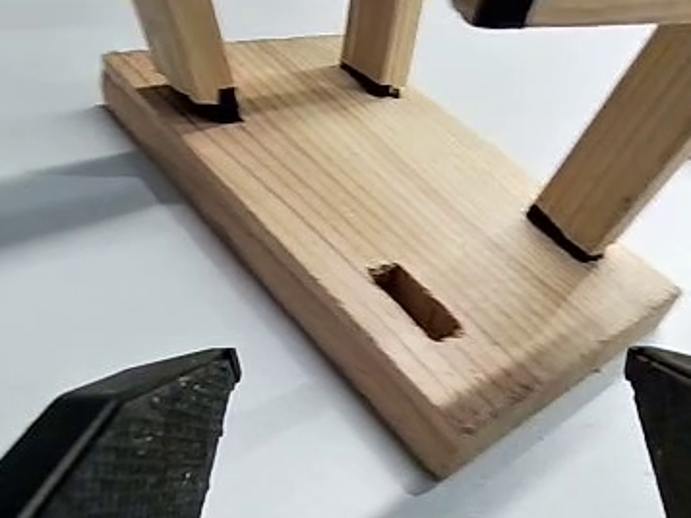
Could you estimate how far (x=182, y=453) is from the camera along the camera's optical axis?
8.3 centimetres

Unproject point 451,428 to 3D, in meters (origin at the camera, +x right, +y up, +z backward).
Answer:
(0.030, -0.047, -0.157)

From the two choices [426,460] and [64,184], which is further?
[64,184]

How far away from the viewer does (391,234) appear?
21.8cm

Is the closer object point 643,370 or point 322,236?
point 643,370

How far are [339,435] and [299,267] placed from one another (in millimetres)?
57

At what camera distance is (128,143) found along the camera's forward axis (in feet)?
0.921

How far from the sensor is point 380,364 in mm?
174

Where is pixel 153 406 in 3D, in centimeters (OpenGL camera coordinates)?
(-2.4, -1.9, -7.6)

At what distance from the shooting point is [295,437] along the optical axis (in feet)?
0.578

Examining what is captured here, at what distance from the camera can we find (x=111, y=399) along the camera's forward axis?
2.79 inches

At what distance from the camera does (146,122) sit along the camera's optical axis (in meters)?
0.259

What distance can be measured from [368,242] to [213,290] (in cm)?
6.0

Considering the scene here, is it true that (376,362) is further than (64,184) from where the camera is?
No

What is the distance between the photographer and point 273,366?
0.197 metres

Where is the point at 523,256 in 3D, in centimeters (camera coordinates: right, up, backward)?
(7.0, 0.1, -22.4)

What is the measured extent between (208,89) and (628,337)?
190 mm

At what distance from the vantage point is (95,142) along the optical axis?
0.277 metres

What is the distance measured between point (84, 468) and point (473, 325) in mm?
142

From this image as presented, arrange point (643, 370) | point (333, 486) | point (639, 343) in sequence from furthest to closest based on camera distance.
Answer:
point (639, 343), point (333, 486), point (643, 370)

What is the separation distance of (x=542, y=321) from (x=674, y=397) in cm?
12.0

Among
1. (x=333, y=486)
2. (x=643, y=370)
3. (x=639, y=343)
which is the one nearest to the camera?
(x=643, y=370)
